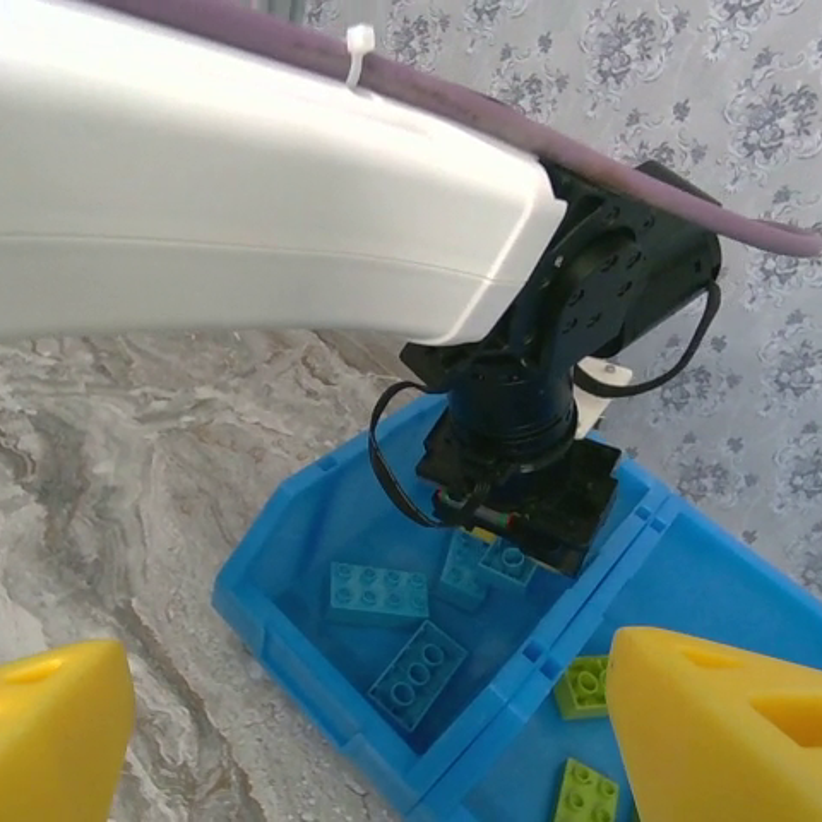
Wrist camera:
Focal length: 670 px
Question: From the wrist cam's point of view, where is the lime green lego at (589, 795) relative to the gripper's aim, horizontally and vertically? No need to be exact.
Answer: 128mm right, then 283mm down

Question: Robot self-check: advance 90mm in gripper direction; still short of the lime green lego at (589, 795)? Reply YES or NO.
Answer: YES

